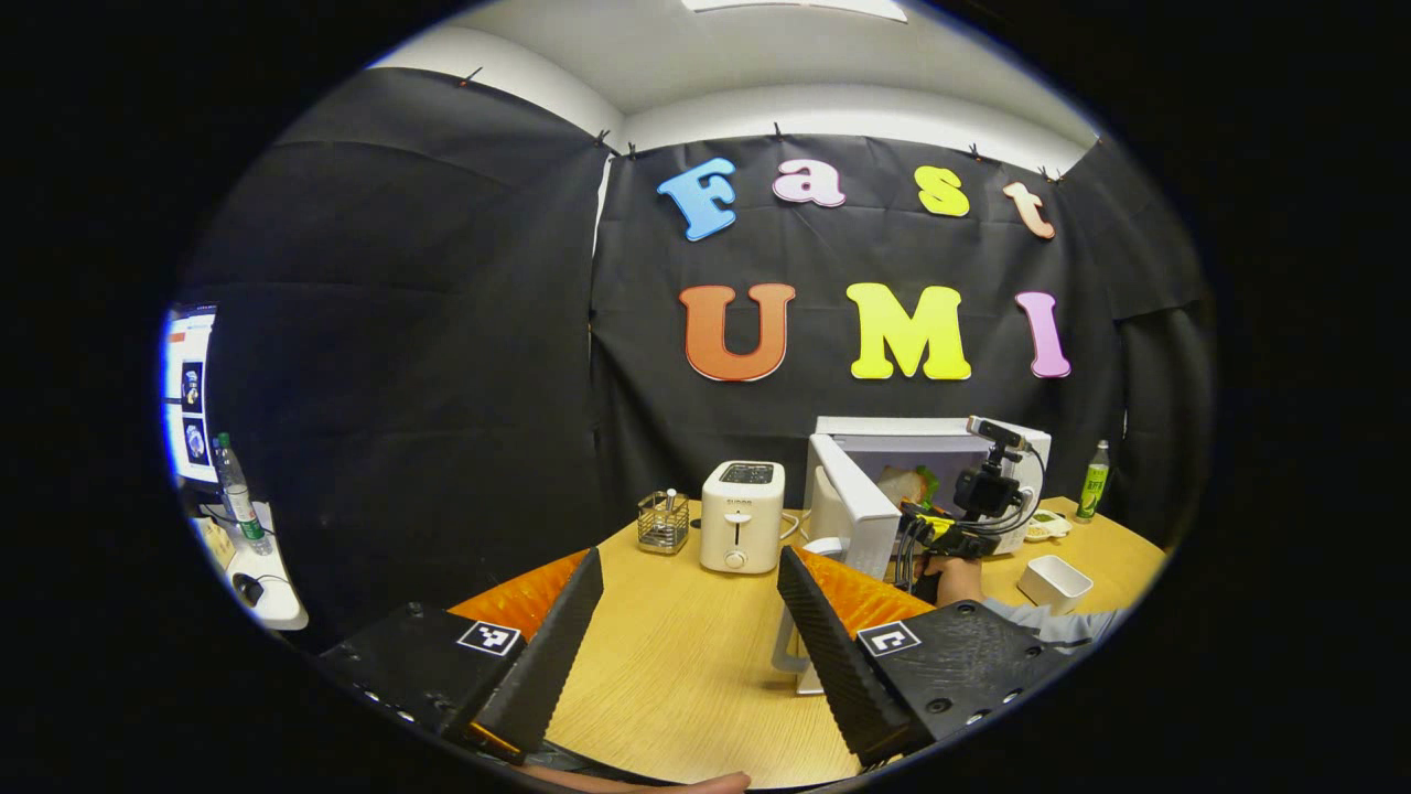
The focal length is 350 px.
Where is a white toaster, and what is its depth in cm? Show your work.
Location: (742, 492)
Edge pixels: (702, 517), (782, 517)
Apparent size = 782 - 702 = 80 px
Physical size ≈ 11.5 cm
Distance = focal length · physical size / apparent size = 350 · 11.5 / 80 = 50.3 cm
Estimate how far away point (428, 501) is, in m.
0.63
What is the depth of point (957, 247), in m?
0.77
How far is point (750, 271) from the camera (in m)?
0.94
